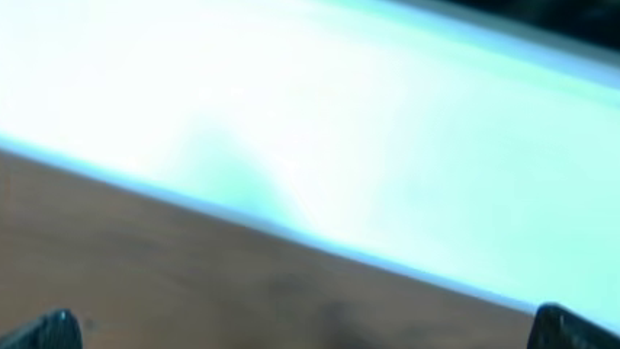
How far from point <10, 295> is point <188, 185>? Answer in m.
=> About 0.270 m, straight-line.
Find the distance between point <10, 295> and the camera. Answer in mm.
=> I'd estimate 574 mm.
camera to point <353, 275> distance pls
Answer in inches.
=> The depth is 28.1 in.
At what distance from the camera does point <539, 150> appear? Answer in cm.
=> Somewhere near 56.9 cm.
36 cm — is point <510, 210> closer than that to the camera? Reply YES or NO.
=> NO
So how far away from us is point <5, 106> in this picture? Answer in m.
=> The camera is 0.687 m from point <5, 106>.
